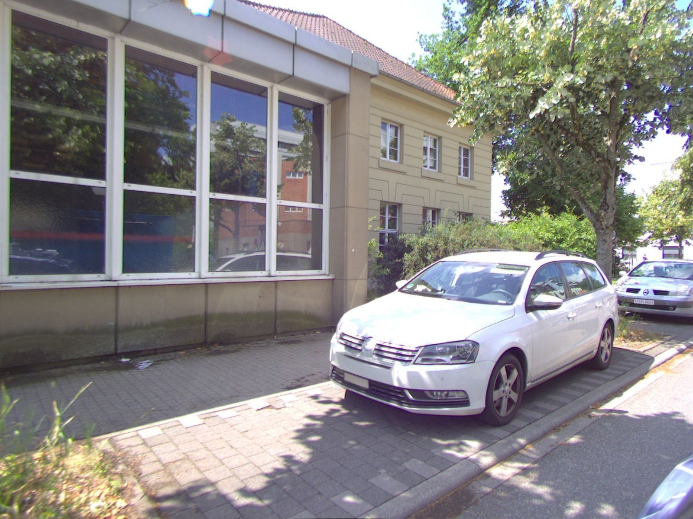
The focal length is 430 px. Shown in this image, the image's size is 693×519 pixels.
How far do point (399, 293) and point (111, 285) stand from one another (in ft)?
11.8

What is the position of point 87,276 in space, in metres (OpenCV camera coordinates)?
(-3.25, 0.20, 5.38)

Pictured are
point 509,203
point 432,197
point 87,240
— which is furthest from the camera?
point 509,203

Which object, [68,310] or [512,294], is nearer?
[512,294]

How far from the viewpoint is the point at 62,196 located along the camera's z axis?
5.22 metres

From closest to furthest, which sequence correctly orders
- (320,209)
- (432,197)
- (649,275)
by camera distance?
(320,209), (649,275), (432,197)

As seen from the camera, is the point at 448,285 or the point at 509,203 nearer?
the point at 448,285

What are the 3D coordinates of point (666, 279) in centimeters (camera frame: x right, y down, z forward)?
(719, 43, 969)

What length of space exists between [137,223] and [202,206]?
3.02 ft

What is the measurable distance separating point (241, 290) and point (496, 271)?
3720 mm

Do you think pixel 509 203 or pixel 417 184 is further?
pixel 509 203

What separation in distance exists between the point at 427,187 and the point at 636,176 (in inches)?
395

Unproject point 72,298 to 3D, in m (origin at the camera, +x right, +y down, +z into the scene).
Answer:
(-3.26, 0.44, 5.12)

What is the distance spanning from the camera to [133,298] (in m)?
5.56

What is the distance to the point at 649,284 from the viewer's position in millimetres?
9610

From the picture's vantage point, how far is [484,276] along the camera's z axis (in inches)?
218

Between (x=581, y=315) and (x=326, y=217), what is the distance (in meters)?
4.48

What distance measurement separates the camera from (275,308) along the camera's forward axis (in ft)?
22.9

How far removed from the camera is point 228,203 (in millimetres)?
7165

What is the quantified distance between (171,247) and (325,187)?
2.82 meters

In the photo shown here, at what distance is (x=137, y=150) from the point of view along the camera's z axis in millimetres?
17538

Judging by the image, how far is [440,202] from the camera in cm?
1905

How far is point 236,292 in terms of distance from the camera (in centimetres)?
651
